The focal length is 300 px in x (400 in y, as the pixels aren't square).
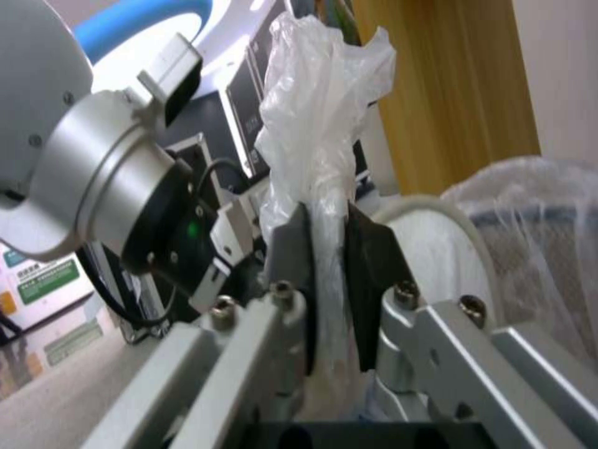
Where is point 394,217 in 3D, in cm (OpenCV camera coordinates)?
(6.0, -0.3, 19.3)

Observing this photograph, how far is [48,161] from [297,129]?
0.444 feet

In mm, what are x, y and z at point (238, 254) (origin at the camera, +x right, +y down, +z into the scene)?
(-37, 14, 186)

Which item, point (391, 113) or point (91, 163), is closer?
point (91, 163)

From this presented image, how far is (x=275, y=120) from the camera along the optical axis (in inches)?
4.99

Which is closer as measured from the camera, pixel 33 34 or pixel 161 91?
pixel 33 34

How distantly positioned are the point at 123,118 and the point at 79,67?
2.9 centimetres

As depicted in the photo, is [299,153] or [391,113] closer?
[299,153]

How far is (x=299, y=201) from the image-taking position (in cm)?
12.8

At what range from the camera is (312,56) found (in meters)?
0.13

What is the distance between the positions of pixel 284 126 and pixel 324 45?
0.03 meters

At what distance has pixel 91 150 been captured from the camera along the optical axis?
16.0 cm

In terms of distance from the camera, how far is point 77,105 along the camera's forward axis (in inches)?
6.34

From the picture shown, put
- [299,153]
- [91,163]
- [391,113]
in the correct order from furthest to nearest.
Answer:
[391,113]
[91,163]
[299,153]

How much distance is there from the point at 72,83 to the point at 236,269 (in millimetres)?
117

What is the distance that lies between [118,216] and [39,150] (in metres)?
0.04

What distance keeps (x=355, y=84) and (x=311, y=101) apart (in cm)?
2.2

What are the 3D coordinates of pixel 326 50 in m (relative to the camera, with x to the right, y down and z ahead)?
(0.012, -0.057, 0.132)

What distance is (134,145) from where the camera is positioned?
0.572ft

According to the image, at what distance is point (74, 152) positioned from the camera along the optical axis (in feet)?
0.52

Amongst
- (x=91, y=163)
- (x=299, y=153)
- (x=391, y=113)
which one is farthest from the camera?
(x=391, y=113)

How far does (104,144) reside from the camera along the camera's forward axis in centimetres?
16.4

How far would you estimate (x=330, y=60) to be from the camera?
13.2cm
